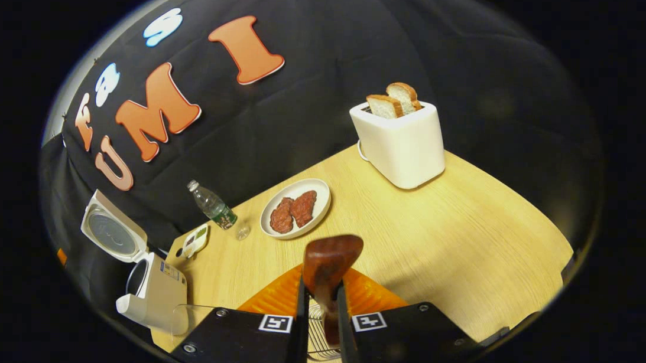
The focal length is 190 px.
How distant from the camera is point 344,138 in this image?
25.20 inches

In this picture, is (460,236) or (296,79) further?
(296,79)

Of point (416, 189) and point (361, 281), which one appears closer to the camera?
point (361, 281)

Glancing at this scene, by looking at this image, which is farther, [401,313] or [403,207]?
[403,207]

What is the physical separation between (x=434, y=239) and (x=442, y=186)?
131mm

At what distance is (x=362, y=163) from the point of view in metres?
0.510

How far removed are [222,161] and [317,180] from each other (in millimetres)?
361

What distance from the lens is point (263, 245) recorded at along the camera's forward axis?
1.351 ft

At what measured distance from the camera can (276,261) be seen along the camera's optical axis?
349 mm

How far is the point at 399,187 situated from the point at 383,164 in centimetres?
6.6

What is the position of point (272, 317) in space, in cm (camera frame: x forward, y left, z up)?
(6.4, 2.3, -7.3)

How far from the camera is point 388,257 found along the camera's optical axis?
258 millimetres

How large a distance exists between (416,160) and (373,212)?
0.454ft

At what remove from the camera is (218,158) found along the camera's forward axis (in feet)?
1.900

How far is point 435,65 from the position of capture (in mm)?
441

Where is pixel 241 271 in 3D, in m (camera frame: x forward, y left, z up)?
(0.362, 0.186, -0.236)

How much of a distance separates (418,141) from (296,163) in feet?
1.485

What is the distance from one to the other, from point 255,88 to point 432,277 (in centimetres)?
66.0

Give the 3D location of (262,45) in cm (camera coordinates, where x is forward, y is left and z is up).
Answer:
(41.0, 17.9, 47.3)

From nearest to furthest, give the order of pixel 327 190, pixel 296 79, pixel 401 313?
pixel 401 313
pixel 327 190
pixel 296 79

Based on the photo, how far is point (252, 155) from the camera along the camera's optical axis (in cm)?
60.3

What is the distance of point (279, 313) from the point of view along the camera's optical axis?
2.87 inches

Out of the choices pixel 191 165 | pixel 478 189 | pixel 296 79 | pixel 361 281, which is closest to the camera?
pixel 361 281
